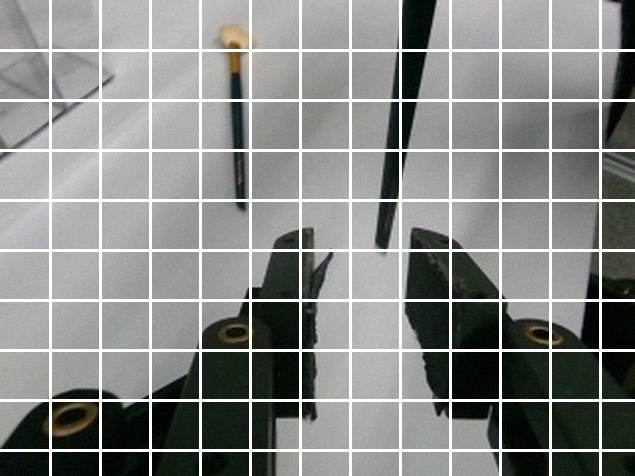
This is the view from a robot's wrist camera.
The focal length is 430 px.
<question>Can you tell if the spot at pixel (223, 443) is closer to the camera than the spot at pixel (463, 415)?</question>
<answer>yes</answer>
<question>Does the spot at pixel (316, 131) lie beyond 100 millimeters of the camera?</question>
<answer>yes</answer>
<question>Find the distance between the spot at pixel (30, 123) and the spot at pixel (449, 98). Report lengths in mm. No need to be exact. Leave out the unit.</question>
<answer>268</answer>
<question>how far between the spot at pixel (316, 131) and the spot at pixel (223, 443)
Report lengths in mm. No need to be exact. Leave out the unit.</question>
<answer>243</answer>
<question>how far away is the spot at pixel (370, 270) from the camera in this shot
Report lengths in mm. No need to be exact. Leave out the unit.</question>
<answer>226</answer>
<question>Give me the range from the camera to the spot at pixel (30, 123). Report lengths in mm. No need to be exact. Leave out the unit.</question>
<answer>245</answer>
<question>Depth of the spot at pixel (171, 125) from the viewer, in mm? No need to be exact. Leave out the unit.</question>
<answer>264</answer>
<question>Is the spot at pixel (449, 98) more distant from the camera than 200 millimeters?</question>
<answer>yes</answer>
